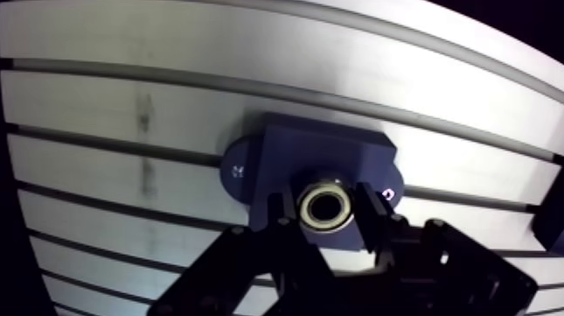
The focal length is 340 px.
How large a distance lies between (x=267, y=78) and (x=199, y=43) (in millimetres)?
43

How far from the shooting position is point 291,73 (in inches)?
7.32

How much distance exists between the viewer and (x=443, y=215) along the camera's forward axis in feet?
0.763

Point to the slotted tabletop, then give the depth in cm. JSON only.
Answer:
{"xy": [116, 109], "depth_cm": 19.0}

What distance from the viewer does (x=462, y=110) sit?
19.7cm

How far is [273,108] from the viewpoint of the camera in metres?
0.195

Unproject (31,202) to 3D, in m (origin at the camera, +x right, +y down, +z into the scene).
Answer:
(-0.205, 0.036, 0.218)

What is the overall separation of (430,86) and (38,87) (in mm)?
257

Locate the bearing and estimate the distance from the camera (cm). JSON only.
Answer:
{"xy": [324, 206], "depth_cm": 18.0}

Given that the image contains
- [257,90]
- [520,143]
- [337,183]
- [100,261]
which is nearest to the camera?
[337,183]

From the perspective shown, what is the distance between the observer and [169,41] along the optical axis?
175 millimetres

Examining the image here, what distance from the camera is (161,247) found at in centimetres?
23.6

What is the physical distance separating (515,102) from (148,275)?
313 millimetres

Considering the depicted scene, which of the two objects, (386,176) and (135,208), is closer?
(386,176)

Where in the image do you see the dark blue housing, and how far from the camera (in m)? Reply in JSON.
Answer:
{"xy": [335, 158], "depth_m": 0.182}

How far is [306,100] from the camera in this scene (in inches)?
7.81

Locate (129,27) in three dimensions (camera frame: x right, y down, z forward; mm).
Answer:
(-87, -76, 170)

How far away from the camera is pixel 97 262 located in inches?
9.61

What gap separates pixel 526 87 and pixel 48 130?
1.141 feet

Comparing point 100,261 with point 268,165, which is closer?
point 268,165
